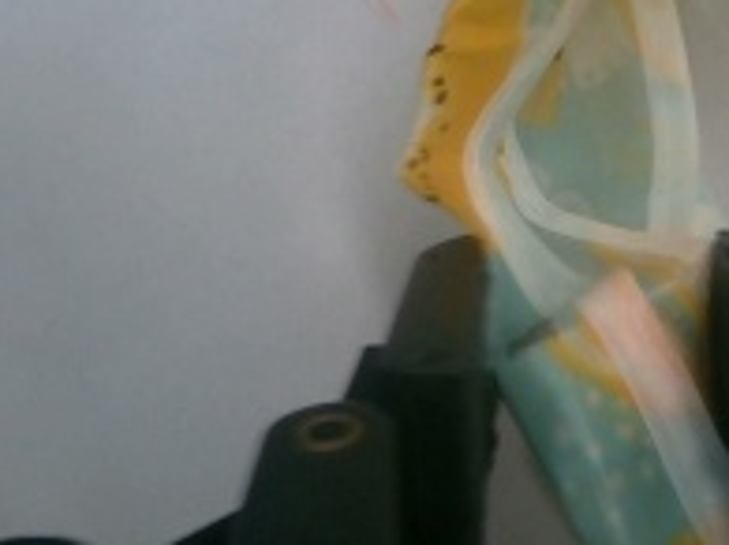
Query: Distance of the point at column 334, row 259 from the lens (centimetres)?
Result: About 13.7 centimetres.
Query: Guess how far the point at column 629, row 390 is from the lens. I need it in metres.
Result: About 0.077 metres.
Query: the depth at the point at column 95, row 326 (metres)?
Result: About 0.141 metres.
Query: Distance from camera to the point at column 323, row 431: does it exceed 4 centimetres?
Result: Yes.
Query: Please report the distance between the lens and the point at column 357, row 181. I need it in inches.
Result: About 5.6 inches.
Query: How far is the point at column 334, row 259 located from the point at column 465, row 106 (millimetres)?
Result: About 41 millimetres.
